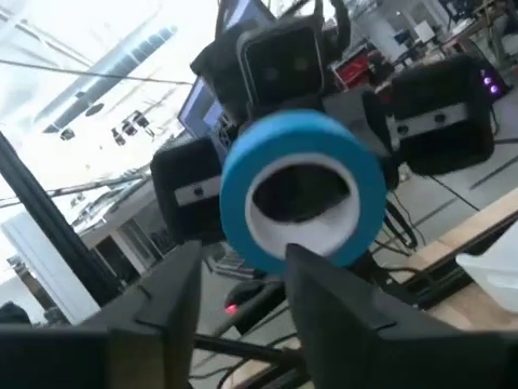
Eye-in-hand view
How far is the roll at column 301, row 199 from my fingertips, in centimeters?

That's about 4.5 cm.

